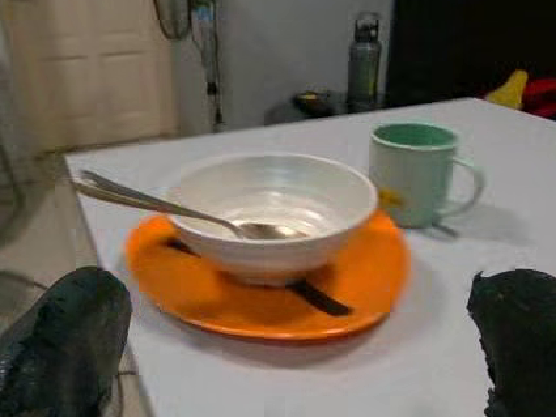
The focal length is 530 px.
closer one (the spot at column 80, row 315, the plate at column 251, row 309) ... the spot at column 80, row 315
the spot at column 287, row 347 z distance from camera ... 13.5 in
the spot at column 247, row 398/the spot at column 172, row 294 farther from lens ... the spot at column 172, row 294
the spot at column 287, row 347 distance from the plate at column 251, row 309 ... 1.7 in
